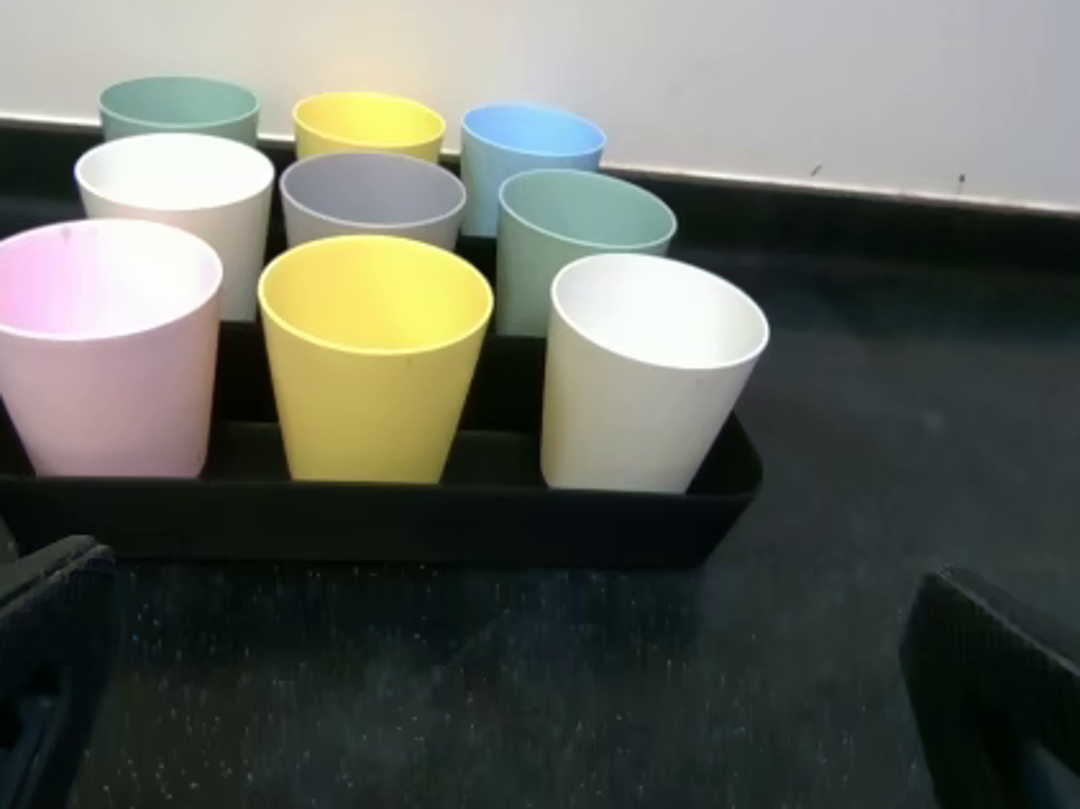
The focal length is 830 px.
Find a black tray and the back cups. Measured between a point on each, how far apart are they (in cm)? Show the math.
Black tray: pixel (359, 523), depth ≈ 27.8 cm
Back cups: pixel (369, 124), depth ≈ 45.9 cm
Difference across the image ≈ 18.4 cm
Depth difference = 45.9 - 27.8 = 18.1 cm
Straight-line distance = √(difference across the image² + depth difference²) = √(18.4² + 18.1²) = 25.8 cm
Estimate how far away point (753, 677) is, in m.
0.27
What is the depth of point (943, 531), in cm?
34.1
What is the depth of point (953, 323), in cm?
50.3
